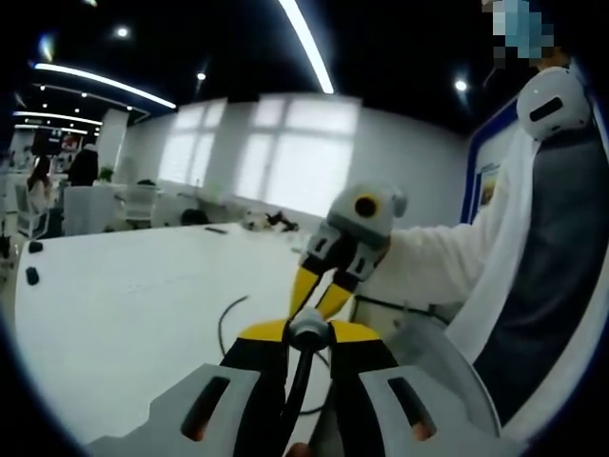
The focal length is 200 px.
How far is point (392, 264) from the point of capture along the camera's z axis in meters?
0.294

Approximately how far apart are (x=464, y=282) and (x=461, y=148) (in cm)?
278.1

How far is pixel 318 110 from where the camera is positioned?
8.149ft

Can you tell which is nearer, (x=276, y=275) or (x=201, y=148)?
(x=276, y=275)

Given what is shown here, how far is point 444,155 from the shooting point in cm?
207.9

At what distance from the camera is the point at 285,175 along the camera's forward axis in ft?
8.779

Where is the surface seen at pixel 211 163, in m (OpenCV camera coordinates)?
(-1.581, -1.103, 2.952)

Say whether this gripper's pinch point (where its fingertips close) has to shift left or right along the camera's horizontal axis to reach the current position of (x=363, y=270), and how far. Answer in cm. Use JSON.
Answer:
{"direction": "right", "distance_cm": 5.8}

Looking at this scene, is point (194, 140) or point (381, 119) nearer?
point (381, 119)

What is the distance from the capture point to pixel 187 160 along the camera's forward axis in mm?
3080

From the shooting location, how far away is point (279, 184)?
2709mm

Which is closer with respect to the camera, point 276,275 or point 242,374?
point 242,374

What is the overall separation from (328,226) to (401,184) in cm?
242.5

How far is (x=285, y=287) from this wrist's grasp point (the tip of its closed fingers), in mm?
712

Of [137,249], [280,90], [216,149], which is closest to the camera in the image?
[137,249]

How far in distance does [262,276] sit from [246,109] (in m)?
2.966

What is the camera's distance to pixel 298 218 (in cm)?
268.1

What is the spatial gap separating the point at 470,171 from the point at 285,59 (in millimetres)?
2874

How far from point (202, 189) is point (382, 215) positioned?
11.209ft

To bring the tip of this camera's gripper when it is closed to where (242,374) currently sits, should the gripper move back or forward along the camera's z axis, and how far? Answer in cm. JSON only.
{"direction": "back", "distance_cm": 6.4}

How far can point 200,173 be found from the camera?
3.024 meters

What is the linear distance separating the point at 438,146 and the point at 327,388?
284.3cm

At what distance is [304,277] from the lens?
0.182 m

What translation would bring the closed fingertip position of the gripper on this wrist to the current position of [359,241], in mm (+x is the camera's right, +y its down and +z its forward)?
(59, -45, 120)

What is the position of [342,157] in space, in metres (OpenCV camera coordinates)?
(0.453, -0.935, 2.468)

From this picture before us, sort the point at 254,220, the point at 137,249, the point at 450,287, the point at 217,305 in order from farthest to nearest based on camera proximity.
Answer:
the point at 254,220
the point at 137,249
the point at 217,305
the point at 450,287

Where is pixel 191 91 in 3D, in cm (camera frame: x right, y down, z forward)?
(-235.4, -281.6, 289.0)
